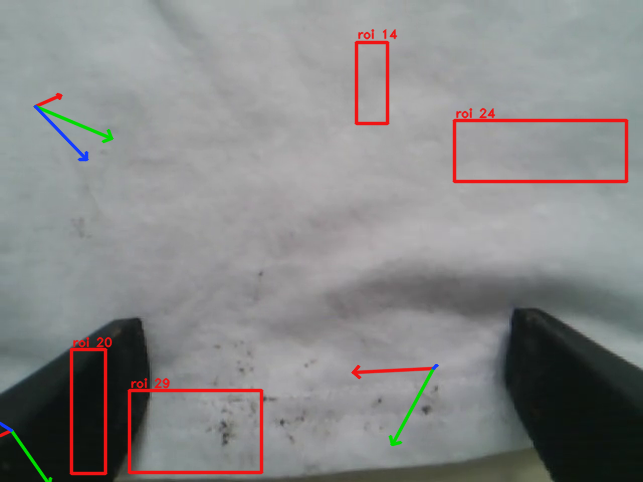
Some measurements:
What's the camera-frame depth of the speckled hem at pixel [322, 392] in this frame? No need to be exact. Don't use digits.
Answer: Twelve centimetres
